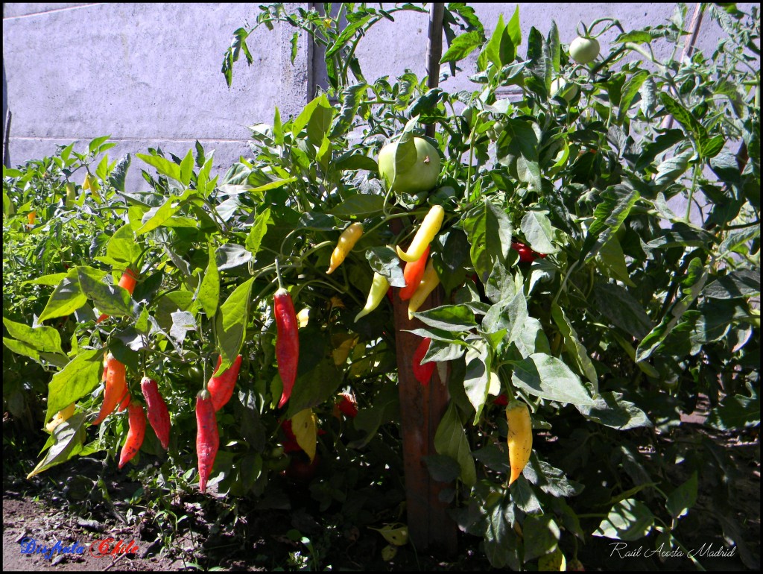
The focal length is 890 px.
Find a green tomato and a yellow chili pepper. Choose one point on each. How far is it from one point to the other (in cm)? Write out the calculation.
Green tomato: pixel (414, 169), depth ≈ 96.9 cm
Yellow chili pepper: pixel (518, 437), depth ≈ 87.9 cm
Offset in the image plane ≈ 29.4 cm
Depth offset = 96.9 - 87.9 = 9.0 cm
Straight-line distance = √(offset in the image plane² + depth offset²) = √(29.4² + 9.0²) = 30.7 cm
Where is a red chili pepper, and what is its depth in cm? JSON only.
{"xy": [285, 342], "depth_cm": 92.6}
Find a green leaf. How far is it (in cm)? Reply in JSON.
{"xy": [233, 323], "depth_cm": 88.2}
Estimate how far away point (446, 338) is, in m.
0.879
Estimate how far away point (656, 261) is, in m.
1.147
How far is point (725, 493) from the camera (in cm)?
113.4
